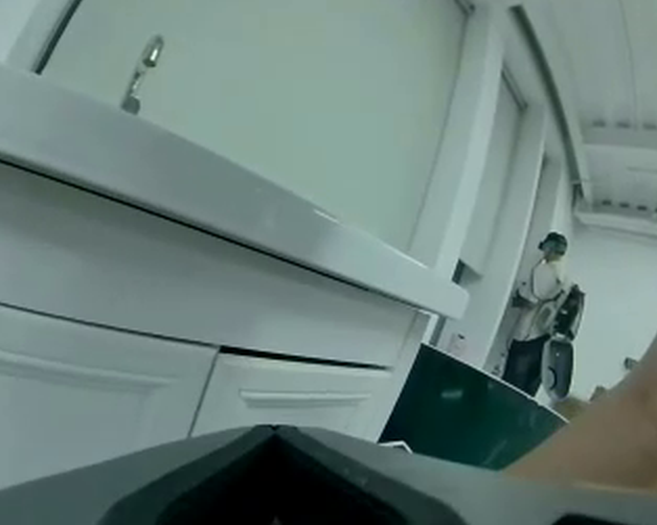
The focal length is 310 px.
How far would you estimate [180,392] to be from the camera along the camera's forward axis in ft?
0.792

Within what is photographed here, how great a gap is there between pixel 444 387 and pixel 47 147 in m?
0.698

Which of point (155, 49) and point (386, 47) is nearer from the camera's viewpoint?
point (155, 49)

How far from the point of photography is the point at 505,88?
2094 millimetres

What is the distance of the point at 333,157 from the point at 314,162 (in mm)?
90

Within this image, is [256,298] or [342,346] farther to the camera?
[342,346]

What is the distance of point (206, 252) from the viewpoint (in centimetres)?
23.2

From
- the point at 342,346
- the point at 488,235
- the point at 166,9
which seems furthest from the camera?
the point at 488,235

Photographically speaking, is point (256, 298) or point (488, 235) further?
point (488, 235)

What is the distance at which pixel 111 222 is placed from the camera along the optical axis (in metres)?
0.180

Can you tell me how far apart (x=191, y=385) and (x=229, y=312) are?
75 mm

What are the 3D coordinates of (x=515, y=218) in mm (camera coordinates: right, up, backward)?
(1380, 324, -2232)

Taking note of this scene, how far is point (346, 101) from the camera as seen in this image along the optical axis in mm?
1121

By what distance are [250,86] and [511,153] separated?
2204mm

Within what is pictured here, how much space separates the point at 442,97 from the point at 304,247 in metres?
1.653

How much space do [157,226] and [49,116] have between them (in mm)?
103

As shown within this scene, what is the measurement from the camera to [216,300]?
0.812ft

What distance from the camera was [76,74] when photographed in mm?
549

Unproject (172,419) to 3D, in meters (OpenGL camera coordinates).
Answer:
(-0.136, -0.142, -0.240)

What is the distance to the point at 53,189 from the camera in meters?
0.150

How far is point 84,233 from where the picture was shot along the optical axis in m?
0.169

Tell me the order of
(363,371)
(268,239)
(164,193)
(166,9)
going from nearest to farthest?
(164,193) → (268,239) → (363,371) → (166,9)

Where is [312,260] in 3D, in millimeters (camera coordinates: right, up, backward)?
(-13, 2, -261)
